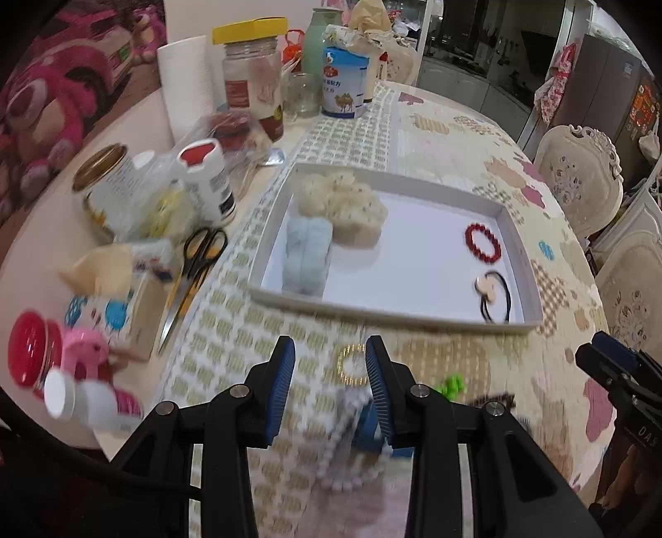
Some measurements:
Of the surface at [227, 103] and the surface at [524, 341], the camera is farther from the surface at [227, 103].
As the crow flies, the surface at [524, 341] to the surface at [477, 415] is twenty-six centimetres.
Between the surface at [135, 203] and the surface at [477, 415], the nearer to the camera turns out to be the surface at [477, 415].
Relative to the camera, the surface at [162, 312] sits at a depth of twenty-four centimetres.
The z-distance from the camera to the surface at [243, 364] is twenty-two centimetres.
